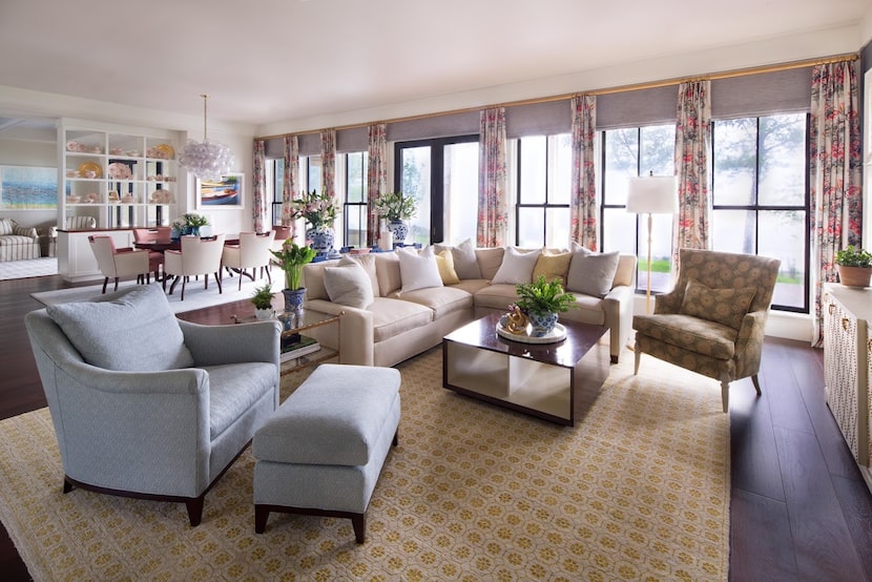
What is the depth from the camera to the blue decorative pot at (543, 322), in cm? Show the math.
Edge pixels: (528, 317), (558, 317)
Real size across the line of sight ~ 22.3 cm
Size in pixels = 558 - 528 = 30 px
Focal length ~ 490 px
Depth = focal length * real size / size in pixels = 490 * 22.3 / 30 = 364.2 cm
